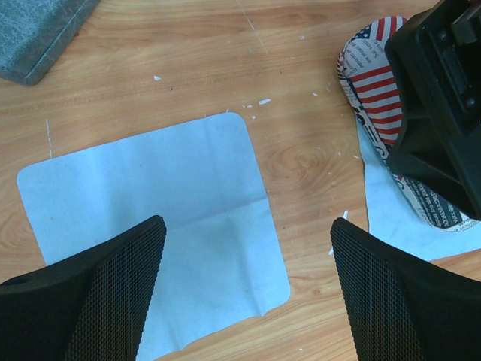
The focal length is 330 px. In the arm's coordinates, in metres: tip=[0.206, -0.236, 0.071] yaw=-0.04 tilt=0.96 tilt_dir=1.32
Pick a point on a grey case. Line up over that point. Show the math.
Grey case: pixel (15, 34)
Spot straight below the gripper: (219, 217)
Offset right in the picture ≈ -0.106 m
Offset up in the picture ≈ 0.086 m
Picture right, in the arm's axes = (cos(yaw), sin(yaw)) = (cos(-0.04), sin(-0.04)) = (0.999, -0.040)
Picture up, in the arm's axes = (-sin(yaw), cos(yaw)) = (0.040, 0.999)
Move = offset right × picture right + offset up × picture up = -0.106 × (0.999, -0.040) + 0.086 × (0.040, 0.999) = (-0.102, 0.090) m
Target = tip + move = (0.206, -0.236) + (-0.102, 0.090) = (0.104, -0.146) m
Distance to move = √((-0.102)² + 0.090²) = 0.136 m
Lined up to begin with (within 0.02 m)? 0.136 ≥ 0.02, so no
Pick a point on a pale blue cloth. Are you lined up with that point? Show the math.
Pale blue cloth: pixel (176, 172)
Spot straight below the gripper: (219, 217)
Offset right in the picture ≈ -0.028 m
Offset up in the picture ≈ 0.028 m
Picture right, in the arm's axes = (cos(yaw), sin(yaw)) = (cos(-0.04), sin(-0.04)) = (0.999, -0.040)
Picture up, in the arm's axes = (-sin(yaw), cos(yaw)) = (0.040, 0.999)
Move = offset right × picture right + offset up × picture up = -0.028 × (0.999, -0.040) + 0.028 × (0.040, 0.999) = (-0.027, 0.029) m
Target = tip + move = (0.206, -0.236) + (-0.027, 0.029) = (0.179, -0.207) m
Distance to move = √((-0.027)² + 0.029²) = 0.040 m
Lined up (within 0.02 m)? 0.040 ≥ 0.02, so no
